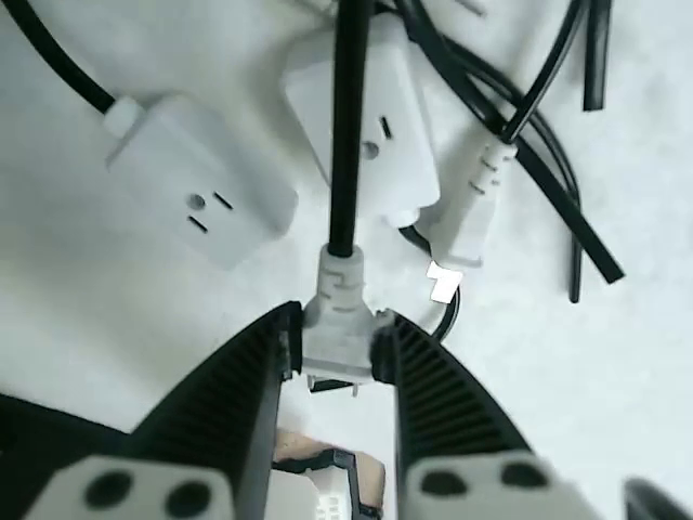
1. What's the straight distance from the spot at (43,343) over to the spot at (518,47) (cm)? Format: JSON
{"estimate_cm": 22.0}
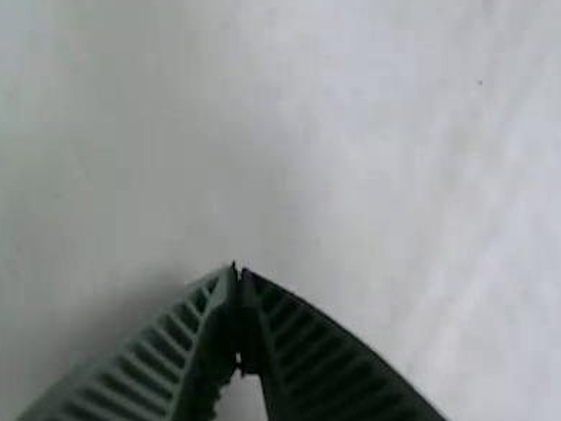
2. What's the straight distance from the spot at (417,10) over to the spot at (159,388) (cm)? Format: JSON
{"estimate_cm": 9.0}
